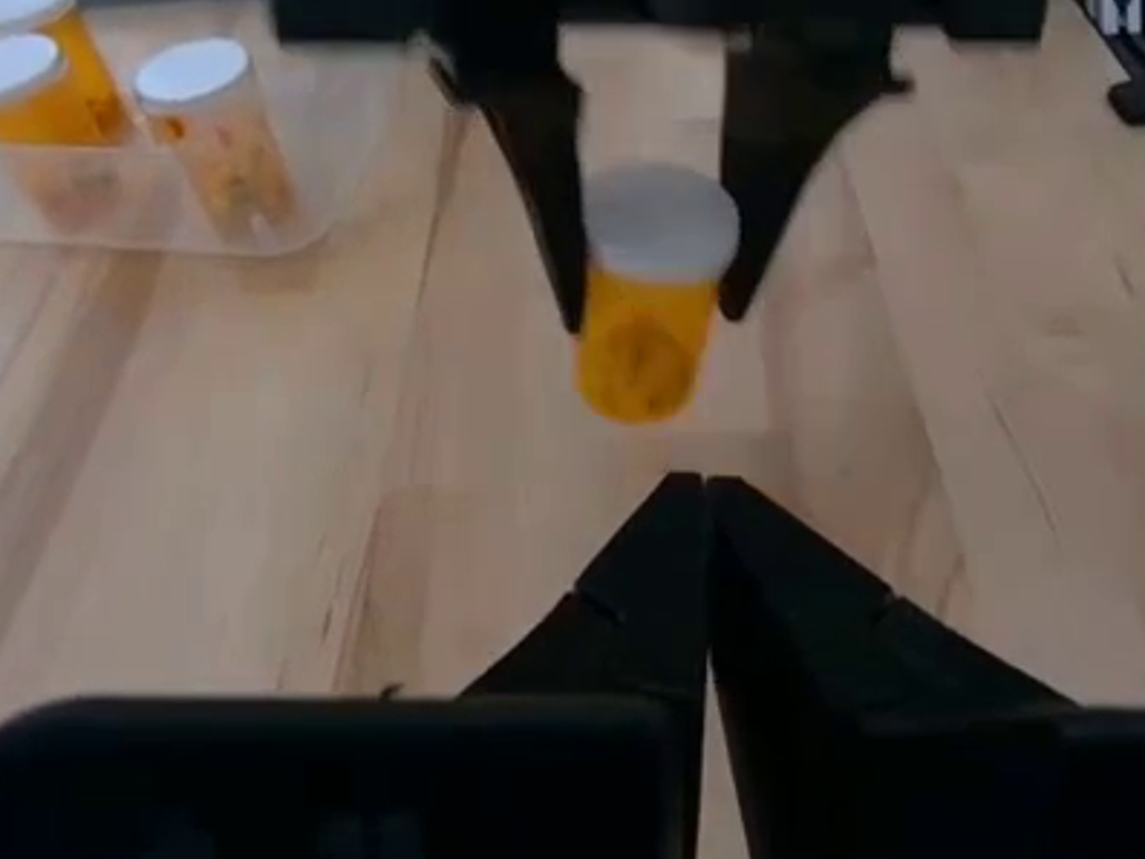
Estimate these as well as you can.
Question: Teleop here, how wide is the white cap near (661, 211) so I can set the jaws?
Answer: 4 cm

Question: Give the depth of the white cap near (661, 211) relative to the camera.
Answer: 25 cm

